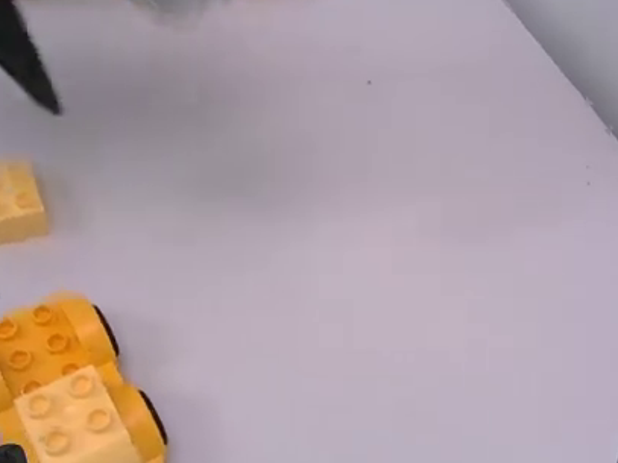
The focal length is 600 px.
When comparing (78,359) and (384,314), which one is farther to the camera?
(384,314)

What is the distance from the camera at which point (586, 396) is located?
31.6 centimetres

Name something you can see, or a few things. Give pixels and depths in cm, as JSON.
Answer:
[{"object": "pale yellow block", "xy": [76, 440], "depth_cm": 21.9}, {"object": "small yellow studded plastic block", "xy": [6, 201], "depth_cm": 30.2}]

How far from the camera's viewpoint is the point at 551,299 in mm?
352

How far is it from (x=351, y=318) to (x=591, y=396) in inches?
5.43

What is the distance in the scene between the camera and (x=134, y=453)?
0.226m

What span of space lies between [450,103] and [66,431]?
0.345 m

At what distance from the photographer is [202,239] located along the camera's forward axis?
1.090 feet

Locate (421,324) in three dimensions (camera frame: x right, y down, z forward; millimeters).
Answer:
(62, 51, 325)

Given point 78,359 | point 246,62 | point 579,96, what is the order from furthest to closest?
point 579,96, point 246,62, point 78,359

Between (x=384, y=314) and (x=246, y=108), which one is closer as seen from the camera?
(x=384, y=314)

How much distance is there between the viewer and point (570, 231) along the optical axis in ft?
1.279

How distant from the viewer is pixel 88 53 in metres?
0.406

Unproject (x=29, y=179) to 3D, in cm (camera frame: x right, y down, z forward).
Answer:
(-14.6, -2.7, 31.3)

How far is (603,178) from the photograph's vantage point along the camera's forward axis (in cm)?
43.0

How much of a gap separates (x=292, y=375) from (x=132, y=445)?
0.090 meters

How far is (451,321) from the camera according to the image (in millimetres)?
329

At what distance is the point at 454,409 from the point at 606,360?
104 mm
